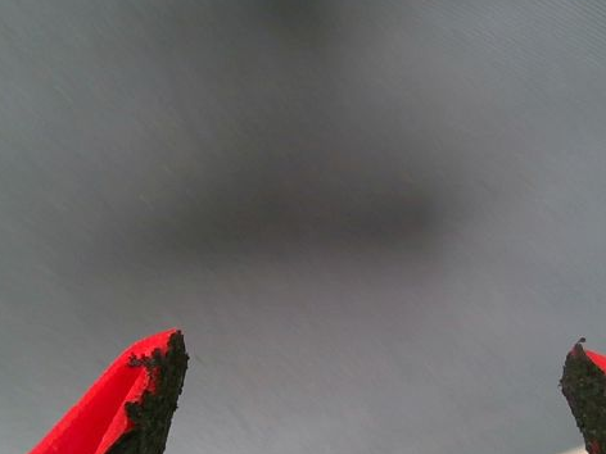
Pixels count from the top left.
1. What distance is the spot at pixel x=414, y=203 from the camera at in metres?
0.168
2. Work out how much farther the spot at pixel x=347, y=408 lies from the camera than the spot at pixel x=398, y=205 does. (Unit: metres)
0.045
3. How far does the camera sit from the spot at pixel x=334, y=362 in metres?
0.197
